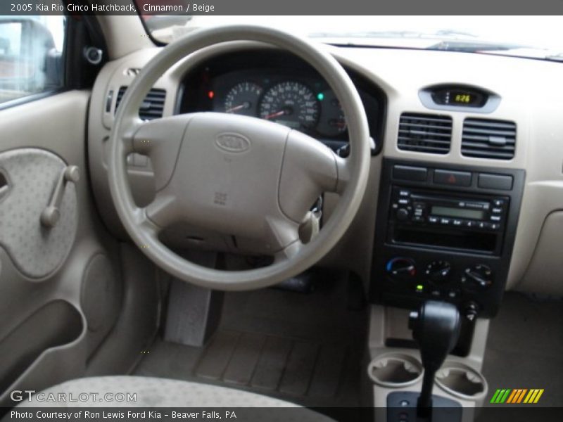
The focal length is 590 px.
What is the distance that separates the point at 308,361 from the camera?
2.12 metres

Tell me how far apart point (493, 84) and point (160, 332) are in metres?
1.44

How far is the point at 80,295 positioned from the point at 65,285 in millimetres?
61

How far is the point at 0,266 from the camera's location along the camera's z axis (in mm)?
1401

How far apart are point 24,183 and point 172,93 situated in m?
0.48

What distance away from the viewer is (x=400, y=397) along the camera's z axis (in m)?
1.53

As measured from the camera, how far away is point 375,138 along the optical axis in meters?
1.61

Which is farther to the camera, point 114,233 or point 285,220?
point 114,233

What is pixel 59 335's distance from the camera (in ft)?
5.57

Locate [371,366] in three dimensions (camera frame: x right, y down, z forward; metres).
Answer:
(0.25, 0.44, 1.66)

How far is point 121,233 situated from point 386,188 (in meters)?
0.89

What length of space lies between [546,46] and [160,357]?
164 centimetres

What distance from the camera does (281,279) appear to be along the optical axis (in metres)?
1.16

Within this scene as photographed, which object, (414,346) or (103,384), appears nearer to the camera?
(103,384)

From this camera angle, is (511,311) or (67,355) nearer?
(67,355)

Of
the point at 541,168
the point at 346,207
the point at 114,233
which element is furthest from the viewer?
the point at 114,233

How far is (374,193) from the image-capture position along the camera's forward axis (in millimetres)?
1608

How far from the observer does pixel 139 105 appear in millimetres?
1253

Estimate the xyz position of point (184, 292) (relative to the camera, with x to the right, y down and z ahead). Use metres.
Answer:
(-0.36, 0.30, 2.16)

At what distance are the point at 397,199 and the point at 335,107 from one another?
33 cm

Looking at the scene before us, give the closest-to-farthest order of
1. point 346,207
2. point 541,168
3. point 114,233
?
point 346,207 < point 541,168 < point 114,233

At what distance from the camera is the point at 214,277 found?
117 centimetres

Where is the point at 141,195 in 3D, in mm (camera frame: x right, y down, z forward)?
(-419, -47, 1757)
